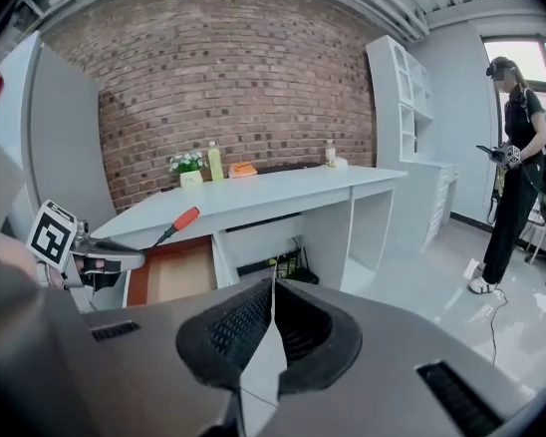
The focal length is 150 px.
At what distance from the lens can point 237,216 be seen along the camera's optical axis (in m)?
0.428

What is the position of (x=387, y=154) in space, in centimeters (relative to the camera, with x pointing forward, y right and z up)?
(109.2, 102.9, 56.4)

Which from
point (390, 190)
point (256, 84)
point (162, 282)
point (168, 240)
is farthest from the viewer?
point (256, 84)

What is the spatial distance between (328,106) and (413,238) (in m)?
1.346

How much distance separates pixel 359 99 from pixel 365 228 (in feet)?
3.769

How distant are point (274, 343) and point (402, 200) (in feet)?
4.705

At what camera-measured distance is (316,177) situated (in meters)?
0.620

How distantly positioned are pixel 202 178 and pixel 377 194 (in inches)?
40.36

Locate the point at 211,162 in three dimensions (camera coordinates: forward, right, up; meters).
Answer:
(0.769, -0.341, 0.309)

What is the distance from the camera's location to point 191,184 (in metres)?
0.755

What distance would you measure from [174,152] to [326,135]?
1.066m

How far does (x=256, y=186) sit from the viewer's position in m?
0.567

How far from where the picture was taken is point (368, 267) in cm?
93.2

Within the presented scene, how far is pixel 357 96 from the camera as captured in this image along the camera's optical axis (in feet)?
3.246

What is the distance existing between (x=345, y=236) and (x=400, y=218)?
0.975 meters

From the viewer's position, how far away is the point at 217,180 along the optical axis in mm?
815

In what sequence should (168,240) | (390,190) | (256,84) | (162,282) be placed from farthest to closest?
(256,84) > (390,190) > (162,282) > (168,240)

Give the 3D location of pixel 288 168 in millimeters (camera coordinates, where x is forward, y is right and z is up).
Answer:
(905, 96, 313)

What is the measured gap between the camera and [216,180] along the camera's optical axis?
81.5 centimetres

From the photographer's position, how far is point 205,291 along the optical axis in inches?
17.05

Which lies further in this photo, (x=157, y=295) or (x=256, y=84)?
(x=256, y=84)

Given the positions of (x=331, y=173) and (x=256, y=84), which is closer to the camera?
(x=331, y=173)
